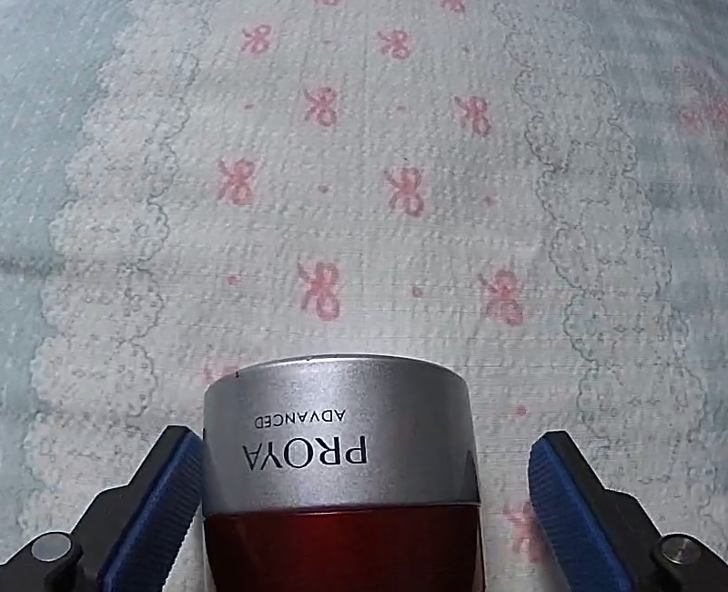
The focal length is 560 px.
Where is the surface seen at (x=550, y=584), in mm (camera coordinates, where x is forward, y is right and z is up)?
(112, 43, -66)

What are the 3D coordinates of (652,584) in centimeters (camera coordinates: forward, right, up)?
(6.5, 4.2, -4.2)

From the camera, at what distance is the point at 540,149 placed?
16.2 cm

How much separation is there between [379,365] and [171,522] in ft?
0.149

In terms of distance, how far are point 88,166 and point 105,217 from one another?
0.84 inches

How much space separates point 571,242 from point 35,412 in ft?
0.496

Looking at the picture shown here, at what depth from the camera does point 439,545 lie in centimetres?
8.1

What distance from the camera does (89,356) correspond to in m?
0.131

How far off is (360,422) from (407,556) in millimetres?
22

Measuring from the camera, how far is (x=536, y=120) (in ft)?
0.546

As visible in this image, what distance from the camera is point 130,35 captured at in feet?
0.585

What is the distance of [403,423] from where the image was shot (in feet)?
0.278

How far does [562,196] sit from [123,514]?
0.138 m

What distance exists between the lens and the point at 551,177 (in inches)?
6.21

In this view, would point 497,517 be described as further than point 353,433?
Yes

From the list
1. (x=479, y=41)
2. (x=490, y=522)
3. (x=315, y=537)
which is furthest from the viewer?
(x=479, y=41)

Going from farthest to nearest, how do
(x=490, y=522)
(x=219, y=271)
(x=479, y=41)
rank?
(x=479, y=41)
(x=219, y=271)
(x=490, y=522)

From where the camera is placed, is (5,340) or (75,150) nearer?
(5,340)

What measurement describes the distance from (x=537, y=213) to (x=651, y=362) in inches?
2.06

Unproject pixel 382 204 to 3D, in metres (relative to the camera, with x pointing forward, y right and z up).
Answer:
(0.151, 0.005, 0.025)

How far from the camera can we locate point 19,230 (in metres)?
0.143

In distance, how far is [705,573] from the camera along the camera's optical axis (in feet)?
0.208
